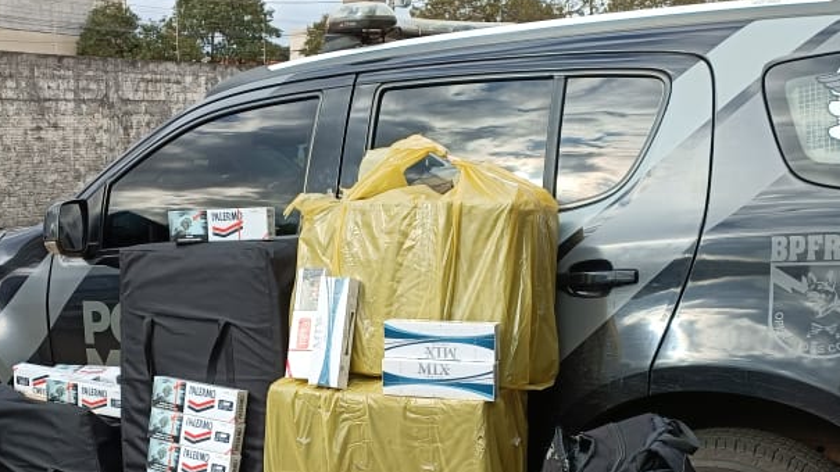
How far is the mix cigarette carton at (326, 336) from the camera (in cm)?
335.0
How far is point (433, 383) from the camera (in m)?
3.166
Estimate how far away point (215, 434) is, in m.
3.652
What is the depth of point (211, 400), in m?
3.654
